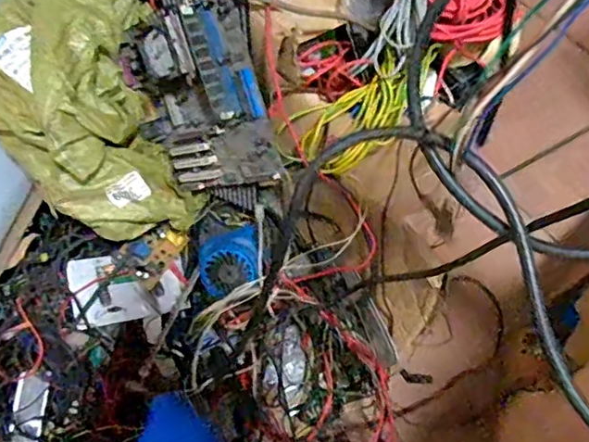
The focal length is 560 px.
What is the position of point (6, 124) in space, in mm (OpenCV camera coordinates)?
(-355, -119, 697)

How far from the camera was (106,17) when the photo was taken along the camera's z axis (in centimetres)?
76.1

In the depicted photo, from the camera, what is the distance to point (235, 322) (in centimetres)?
86.0

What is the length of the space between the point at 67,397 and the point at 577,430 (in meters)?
0.698

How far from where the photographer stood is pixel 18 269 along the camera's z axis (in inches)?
30.03

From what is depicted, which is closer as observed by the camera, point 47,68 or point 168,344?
point 47,68

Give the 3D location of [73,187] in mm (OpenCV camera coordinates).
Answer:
(-285, -43, 727)

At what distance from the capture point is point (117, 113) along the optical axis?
75.2cm

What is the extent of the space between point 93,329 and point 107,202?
0.188 meters

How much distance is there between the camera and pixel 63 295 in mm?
792

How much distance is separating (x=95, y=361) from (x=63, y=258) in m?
0.155

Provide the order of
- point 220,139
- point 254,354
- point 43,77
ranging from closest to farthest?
point 43,77 < point 220,139 < point 254,354

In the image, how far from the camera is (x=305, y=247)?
0.818 metres

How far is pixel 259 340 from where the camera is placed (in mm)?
843

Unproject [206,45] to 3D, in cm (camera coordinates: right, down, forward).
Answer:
(-10.6, -21.3, 68.3)

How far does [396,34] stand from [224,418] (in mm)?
583

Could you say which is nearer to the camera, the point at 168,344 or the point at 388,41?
the point at 388,41

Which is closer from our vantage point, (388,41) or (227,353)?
(388,41)

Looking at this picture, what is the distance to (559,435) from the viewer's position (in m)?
0.783

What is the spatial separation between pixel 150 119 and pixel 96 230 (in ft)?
0.598

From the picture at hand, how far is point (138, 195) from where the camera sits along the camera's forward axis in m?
0.749

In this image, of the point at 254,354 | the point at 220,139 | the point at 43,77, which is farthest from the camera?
the point at 254,354

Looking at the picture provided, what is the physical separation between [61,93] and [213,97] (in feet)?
0.581
